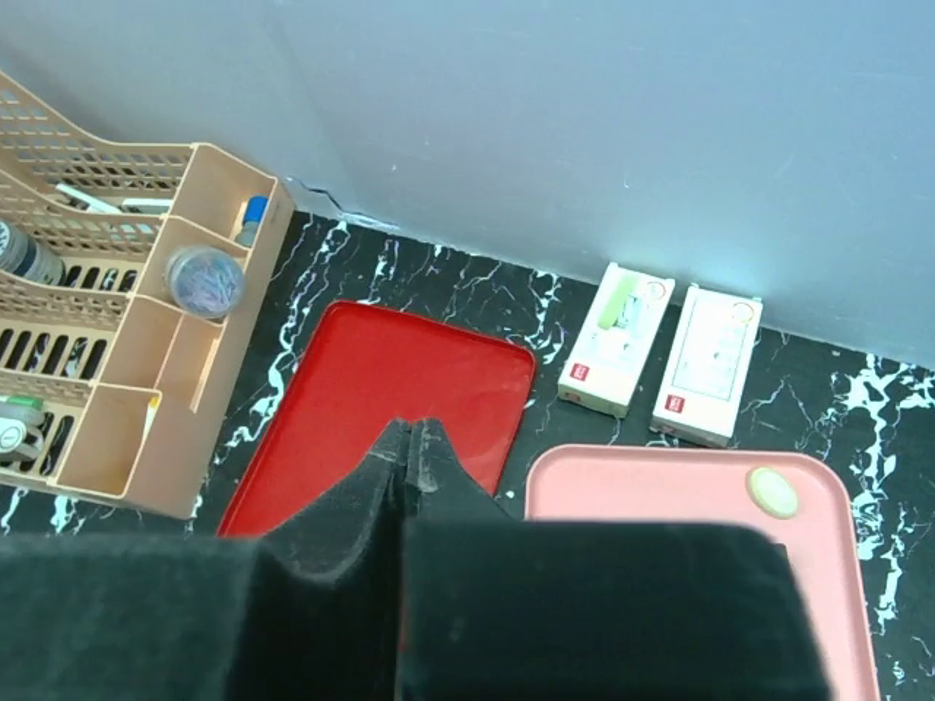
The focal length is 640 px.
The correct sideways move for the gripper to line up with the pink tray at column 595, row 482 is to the right.
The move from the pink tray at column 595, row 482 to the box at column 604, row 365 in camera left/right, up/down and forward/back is 0.7 centimeters right, 8.8 centimeters up and 0.3 centimeters forward.
